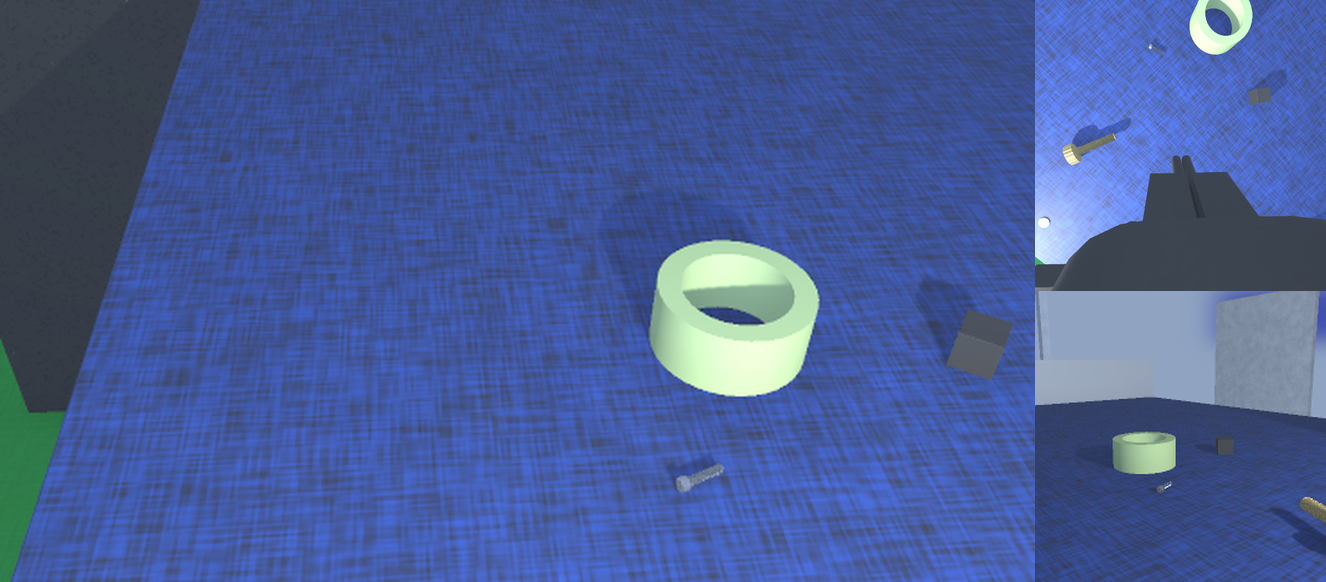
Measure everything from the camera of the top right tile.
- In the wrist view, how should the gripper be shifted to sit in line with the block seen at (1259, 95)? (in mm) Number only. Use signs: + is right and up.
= +184, +30
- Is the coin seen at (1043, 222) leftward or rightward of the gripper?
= left
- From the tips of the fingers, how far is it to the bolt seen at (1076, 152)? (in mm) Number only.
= 292
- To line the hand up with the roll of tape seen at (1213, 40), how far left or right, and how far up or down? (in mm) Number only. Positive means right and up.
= +80, +130
